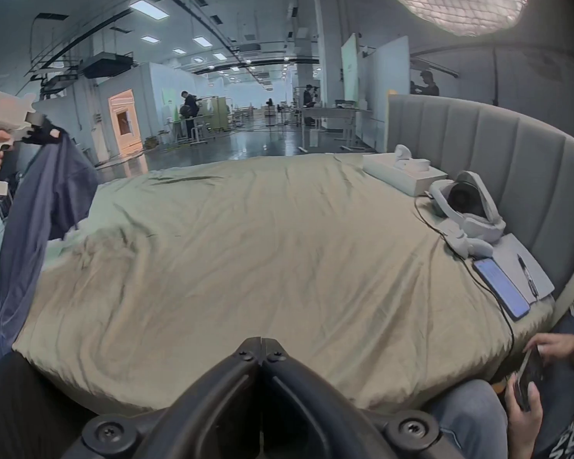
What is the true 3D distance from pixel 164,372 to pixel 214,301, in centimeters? Roughly 13.3 centimeters.
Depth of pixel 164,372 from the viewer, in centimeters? Roughly 20.1 centimeters.
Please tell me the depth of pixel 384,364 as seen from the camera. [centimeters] Roughly 21.9 centimeters.
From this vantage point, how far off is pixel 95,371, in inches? Roughly 6.9 inches.
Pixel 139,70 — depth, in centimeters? Roughly 470.9 centimeters.
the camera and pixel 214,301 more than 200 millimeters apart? Yes.
